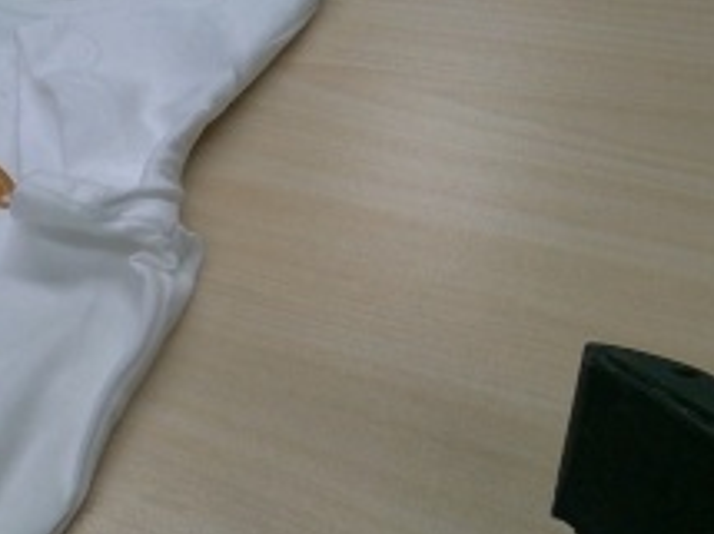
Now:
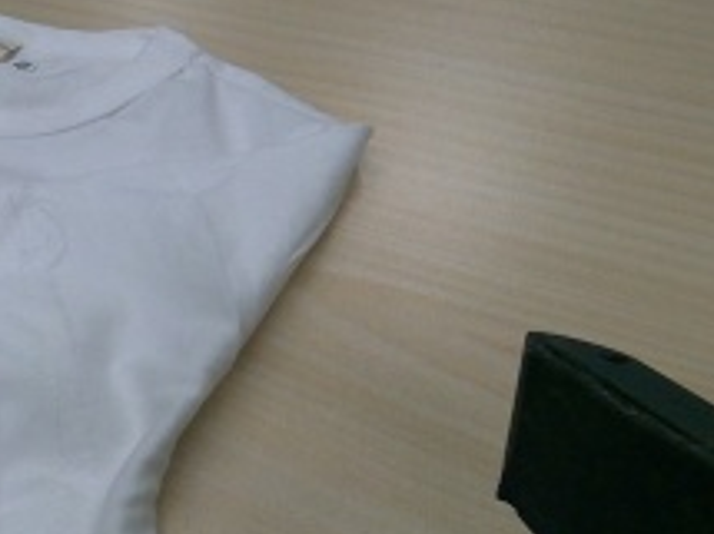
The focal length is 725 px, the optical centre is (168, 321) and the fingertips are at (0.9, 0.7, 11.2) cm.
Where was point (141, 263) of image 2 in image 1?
[159, 51]
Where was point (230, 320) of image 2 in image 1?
[228, 70]
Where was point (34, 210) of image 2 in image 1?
[75, 33]
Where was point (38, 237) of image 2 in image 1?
[78, 49]
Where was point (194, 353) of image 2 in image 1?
[202, 90]
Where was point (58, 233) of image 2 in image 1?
[93, 45]
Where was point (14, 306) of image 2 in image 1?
[66, 82]
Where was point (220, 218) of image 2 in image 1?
[218, 19]
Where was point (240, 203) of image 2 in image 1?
[232, 11]
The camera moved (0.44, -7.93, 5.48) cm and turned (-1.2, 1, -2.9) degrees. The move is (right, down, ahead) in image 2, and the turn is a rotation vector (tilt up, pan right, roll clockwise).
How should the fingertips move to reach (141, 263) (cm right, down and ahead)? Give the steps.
In image 1: (159, 51)
Lens distortion: small
With the camera's turn undone = (159, 51) rotated by (1.2, -1, 2.9) degrees = (160, 33)
Parallax in y = 33 - 263 = -230 px
Pixels from centre = 33 - 321 = -288 px
Depth = (focal length * move down - pixels from centre * move ahead) / parallax = (725 * (-7.93) - (-288) * 5.48) / (-230) = (-5749.25 - (-1578.24)) / (-230) = -4171.01 / (-230) = 18.1 cm
Right of the camera = (x - centre x) * depth / focal length = (141 - 168) * 18.1 / 725 = -0.7 cm
Down from the camera = (y - centre y) * depth / focal length = (263 - 321) * 18.1 / 725 = -1.4 cm
From the fingertips = (right, down, depth) - fingertips = (-0.7, -1.4, 18.1) - (0.9, 0.7, 11.2) = (-1.6, -2.1, 6.9) cm
Between the fingers? no
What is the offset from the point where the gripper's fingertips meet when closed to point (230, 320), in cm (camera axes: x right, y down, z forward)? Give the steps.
In image 1: (228, 70)
Lens distortion: small
With the camera's turn undone = (228, 70) rotated by (1.2, -1, 2.9) degrees = (229, 56)
Parallax in y = 56 - 320 = -264 px
Pixels from centre = 56 - 321 = -265 px
Depth = (focal length * move down - pixels from centre * move ahead) / parallax = (725 * (-7.93) - (-265) * 5.48) / (-264) = (-5749.25 - (-1452.2)) / (-264) = -4297.05 / (-264) = 16.3 cm
Right of the camera = (x - centre x) * depth / focal length = (230 - 168) * 16.3 / 725 = 1.4 cm
Down from the camera = (y - centre y) * depth / focal length = (320 - 321) * 16.3 / 725 = 0.0 cm
From the fingertips = (right, down, depth) - fingertips = (1.4, 0.0, 16.3) - (0.9, 0.7, 11.2) = (0.5, -0.7, 5.1) cm
Between the fingers? no
